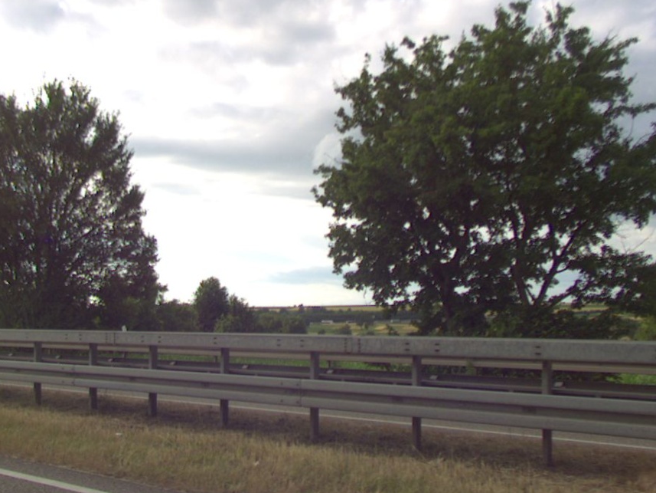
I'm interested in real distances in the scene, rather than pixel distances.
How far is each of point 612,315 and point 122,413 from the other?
14180 millimetres

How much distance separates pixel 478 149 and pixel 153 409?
1322 centimetres

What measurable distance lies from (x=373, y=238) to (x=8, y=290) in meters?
17.0

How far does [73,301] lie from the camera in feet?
102

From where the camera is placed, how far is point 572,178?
20.3 meters

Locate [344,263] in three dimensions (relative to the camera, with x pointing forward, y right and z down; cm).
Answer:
(2406, 44, 52)

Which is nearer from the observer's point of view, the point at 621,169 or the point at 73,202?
the point at 621,169

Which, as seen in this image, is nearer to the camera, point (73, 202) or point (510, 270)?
point (510, 270)

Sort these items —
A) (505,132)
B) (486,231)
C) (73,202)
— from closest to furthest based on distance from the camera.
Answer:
(505,132) → (486,231) → (73,202)

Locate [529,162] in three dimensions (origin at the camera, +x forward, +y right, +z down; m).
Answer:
(22.52, 5.43, -2.23)

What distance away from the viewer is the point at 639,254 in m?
22.7

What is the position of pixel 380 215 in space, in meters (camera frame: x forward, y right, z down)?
(23.51, 1.49, -0.90)

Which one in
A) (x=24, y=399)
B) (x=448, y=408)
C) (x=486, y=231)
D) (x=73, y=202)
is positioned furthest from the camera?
(x=73, y=202)

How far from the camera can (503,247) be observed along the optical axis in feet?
75.0

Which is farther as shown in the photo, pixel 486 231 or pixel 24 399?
pixel 486 231

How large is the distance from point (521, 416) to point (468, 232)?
15127 millimetres

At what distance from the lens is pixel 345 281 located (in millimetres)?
24572

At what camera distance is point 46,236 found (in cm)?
2862

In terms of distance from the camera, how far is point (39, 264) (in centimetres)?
3022

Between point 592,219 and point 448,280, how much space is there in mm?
4007

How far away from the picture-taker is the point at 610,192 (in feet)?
68.2

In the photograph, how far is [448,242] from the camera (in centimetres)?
2115

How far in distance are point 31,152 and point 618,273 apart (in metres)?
20.7
